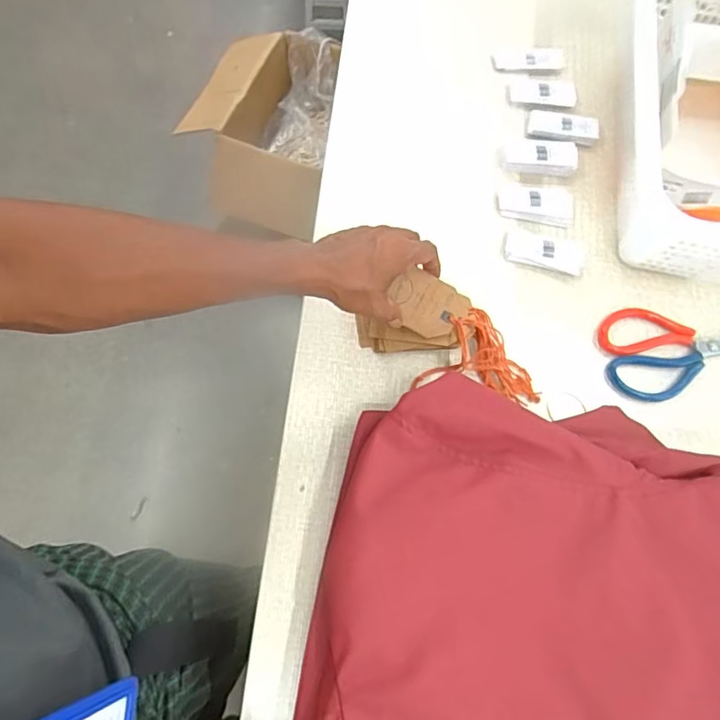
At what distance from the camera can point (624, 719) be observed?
38.4 centimetres

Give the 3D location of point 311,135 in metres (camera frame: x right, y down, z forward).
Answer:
(-0.126, -0.580, 1.341)

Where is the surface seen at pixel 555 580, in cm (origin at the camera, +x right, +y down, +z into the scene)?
(15.6, 17.6, 41.4)

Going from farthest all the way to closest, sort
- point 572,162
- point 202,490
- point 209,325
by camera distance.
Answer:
1. point 209,325
2. point 202,490
3. point 572,162

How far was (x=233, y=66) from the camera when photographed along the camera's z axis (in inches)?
50.87

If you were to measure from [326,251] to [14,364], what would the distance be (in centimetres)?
118.9

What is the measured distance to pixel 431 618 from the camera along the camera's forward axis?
41.4cm

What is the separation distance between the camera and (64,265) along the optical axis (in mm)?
313

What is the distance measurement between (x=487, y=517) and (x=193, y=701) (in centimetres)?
30.2

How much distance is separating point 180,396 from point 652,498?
1.140 metres

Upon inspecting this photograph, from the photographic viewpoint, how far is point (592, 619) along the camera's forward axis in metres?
0.402

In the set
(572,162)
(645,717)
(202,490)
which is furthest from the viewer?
(202,490)

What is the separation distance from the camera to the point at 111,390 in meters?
1.312

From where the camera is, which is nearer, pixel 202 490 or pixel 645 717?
pixel 645 717

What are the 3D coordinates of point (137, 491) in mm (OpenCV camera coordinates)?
(-524, 310, 1223)

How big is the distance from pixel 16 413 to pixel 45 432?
8.1cm

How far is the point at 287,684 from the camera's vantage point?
0.441 metres

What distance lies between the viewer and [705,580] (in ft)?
1.320

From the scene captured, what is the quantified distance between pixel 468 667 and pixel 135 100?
1861 mm

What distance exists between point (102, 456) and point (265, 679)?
971 mm

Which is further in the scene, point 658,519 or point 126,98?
point 126,98

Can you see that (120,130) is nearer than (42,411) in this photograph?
No

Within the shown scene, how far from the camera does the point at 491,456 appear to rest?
45.6 centimetres
